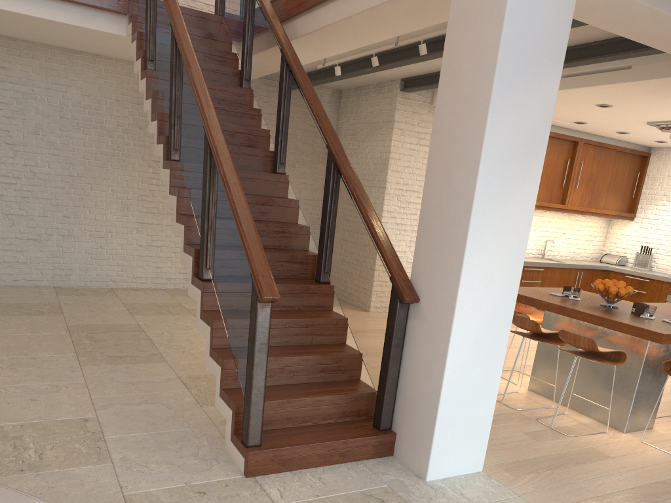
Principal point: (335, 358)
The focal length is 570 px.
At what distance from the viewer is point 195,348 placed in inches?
217

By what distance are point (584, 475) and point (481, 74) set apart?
2.51 metres

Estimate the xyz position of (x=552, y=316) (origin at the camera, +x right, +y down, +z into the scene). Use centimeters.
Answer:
(194, -37, 510)

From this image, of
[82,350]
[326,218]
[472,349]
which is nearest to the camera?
[472,349]

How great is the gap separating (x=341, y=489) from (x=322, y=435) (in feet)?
1.35

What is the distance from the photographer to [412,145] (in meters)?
7.58

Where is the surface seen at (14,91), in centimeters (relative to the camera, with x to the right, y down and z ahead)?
(-373, -310, 664)

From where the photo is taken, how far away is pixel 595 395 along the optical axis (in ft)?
15.6

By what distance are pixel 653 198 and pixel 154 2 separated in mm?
7932

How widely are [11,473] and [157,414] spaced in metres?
1.07

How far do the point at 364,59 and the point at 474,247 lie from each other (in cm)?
427

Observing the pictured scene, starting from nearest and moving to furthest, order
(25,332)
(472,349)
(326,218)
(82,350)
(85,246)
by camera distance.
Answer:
(472,349), (326,218), (82,350), (25,332), (85,246)

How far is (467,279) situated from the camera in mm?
3086

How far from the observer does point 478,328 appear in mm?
3232

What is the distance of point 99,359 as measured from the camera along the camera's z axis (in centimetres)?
487

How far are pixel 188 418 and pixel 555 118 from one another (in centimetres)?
640

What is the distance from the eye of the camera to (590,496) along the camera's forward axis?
3.45 m

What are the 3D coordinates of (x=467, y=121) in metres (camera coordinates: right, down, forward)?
(0.69, -1.23, 2.96)

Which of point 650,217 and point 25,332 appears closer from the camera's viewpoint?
point 25,332

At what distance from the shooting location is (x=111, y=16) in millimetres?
5694

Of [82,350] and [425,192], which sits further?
[82,350]

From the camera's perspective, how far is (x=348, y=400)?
370 cm

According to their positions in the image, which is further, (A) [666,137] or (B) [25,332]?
(A) [666,137]
